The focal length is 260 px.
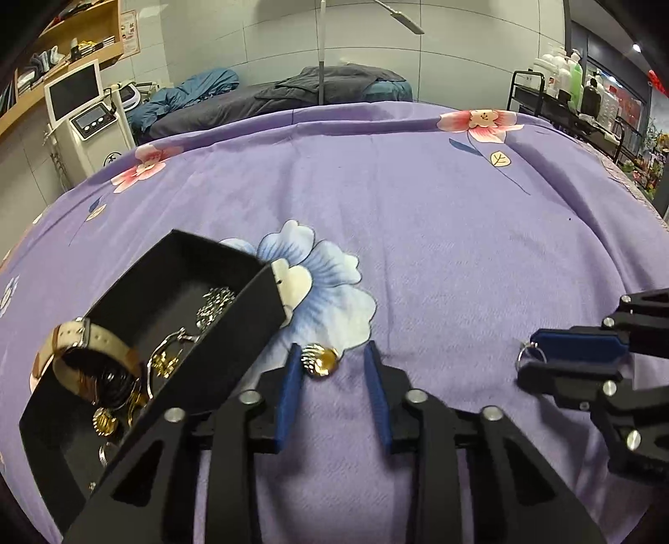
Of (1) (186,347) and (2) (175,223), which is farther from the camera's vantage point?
(2) (175,223)

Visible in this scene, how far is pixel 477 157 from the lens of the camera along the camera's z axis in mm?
253

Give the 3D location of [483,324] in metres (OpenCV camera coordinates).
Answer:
(0.083, 0.022, 0.124)

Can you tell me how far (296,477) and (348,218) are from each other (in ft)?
0.578

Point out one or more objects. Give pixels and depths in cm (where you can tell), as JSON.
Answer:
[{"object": "gold ring", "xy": [320, 362]}, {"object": "tan-strap watch", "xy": [90, 343]}, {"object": "silver ring", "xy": [530, 356]}, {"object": "black jewelry box", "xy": [247, 310], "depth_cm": 11.2}, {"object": "dark treatment bed", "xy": [293, 94], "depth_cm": 64.4}, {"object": "white machine", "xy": [90, 121]}]

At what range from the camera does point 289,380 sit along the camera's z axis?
9.4 centimetres

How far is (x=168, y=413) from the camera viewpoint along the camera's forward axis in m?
0.064

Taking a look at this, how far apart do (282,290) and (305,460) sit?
0.325 ft

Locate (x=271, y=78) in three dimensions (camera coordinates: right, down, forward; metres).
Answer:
(-0.421, -1.362, 1.258)

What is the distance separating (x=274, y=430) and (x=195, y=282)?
0.458 ft

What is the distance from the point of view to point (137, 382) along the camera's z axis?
10.8 cm

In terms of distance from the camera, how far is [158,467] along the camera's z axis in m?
0.043

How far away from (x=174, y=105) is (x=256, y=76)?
587 mm

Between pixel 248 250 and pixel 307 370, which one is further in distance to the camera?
pixel 248 250

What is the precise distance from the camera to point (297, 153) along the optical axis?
0.966 feet

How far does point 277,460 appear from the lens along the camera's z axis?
0.091 meters

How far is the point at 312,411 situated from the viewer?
10.7 cm

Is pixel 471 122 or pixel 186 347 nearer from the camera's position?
pixel 186 347
